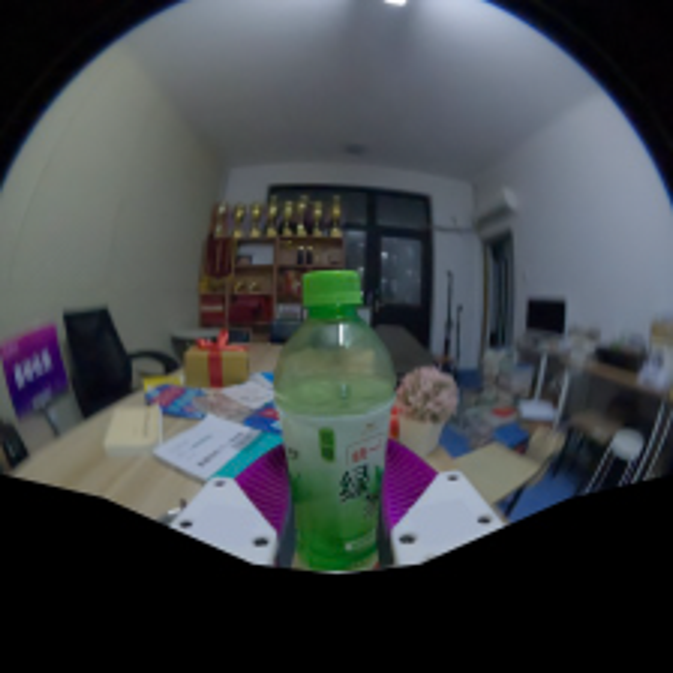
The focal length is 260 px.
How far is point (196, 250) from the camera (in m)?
2.60
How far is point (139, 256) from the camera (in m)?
1.60
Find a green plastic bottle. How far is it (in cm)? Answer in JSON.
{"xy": [334, 380], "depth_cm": 9.0}
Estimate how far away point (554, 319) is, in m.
1.64
